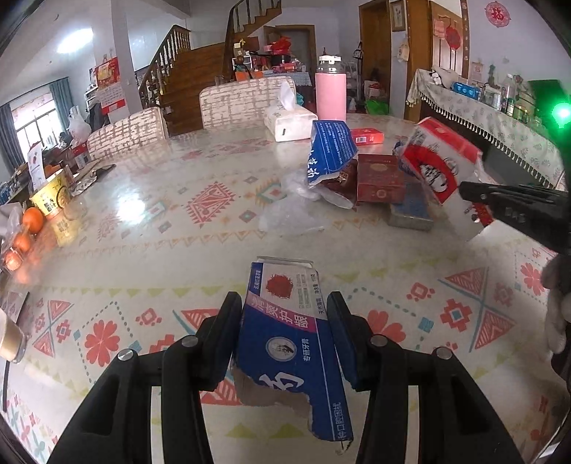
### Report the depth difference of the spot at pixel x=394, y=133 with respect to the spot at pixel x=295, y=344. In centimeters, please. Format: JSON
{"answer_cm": 39.7}

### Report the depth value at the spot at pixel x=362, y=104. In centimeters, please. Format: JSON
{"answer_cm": 325.1}

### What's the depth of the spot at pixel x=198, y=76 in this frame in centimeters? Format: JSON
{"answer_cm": 296.7}

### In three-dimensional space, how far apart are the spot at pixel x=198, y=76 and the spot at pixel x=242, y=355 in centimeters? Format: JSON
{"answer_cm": 420.9}

